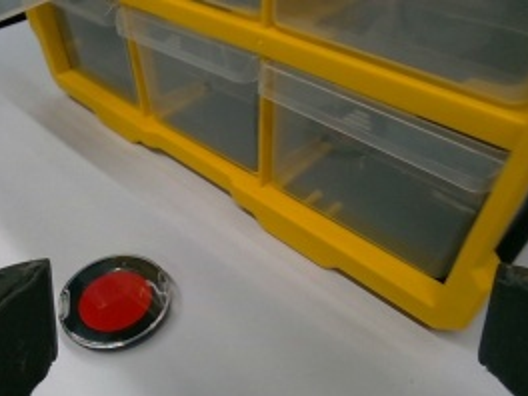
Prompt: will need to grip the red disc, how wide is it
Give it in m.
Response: 0.040

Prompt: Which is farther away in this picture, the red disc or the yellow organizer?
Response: red disc

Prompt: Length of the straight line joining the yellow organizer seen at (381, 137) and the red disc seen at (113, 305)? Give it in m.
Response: 0.160

